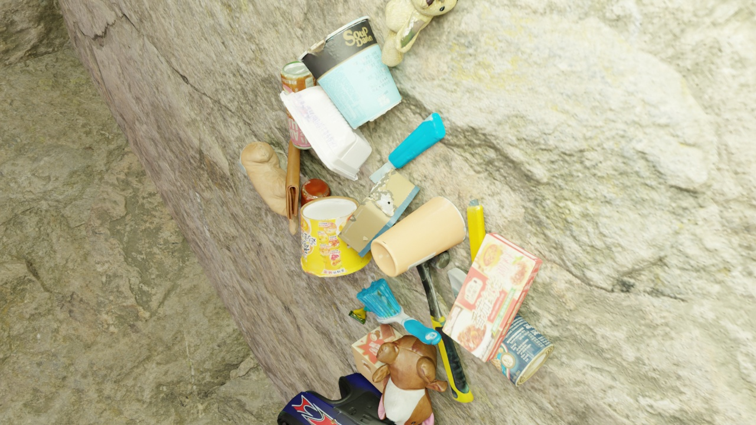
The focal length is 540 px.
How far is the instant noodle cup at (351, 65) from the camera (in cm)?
73.4
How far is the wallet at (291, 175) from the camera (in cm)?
108.3
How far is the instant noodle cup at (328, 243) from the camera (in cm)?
100.6
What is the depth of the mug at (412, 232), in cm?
76.7
